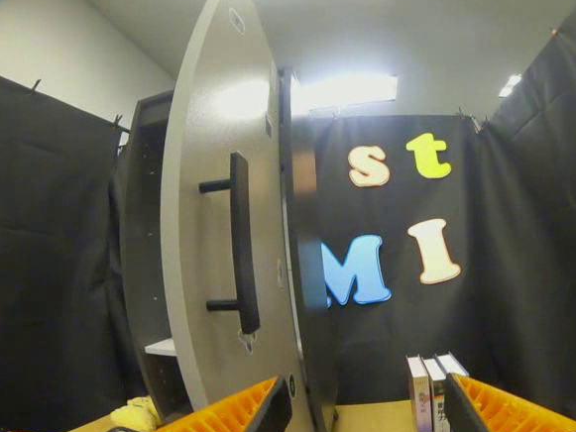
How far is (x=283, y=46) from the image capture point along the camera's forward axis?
7.778 feet

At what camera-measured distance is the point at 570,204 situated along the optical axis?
0.634 meters

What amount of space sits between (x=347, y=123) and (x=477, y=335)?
47.09 inches

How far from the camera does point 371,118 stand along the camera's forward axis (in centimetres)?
142.7

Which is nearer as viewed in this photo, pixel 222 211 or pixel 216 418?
pixel 216 418

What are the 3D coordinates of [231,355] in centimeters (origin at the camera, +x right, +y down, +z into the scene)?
(-5.3, 12.8, 23.9)

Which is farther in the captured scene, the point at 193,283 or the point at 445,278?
the point at 445,278

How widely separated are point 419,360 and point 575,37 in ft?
3.491

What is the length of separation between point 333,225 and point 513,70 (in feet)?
8.373

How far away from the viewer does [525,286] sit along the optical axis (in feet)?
2.751

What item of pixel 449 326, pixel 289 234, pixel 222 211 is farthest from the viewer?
pixel 449 326

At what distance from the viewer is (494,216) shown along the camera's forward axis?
1.051 m

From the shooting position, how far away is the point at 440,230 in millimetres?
1164

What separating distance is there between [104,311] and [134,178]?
86.0cm

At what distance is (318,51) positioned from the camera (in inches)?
94.42

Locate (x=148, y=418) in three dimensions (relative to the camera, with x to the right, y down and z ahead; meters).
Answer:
(-0.421, 0.581, 0.629)

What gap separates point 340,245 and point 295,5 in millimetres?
2049

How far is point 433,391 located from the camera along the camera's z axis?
1.511 feet

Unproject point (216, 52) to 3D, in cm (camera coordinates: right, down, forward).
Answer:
(-7.6, -17.2, 25.8)

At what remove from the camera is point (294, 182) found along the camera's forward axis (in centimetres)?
57.4

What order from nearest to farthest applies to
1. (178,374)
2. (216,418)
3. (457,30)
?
(216,418)
(178,374)
(457,30)

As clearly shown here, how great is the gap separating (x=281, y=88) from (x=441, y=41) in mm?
2301

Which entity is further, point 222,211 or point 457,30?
point 457,30
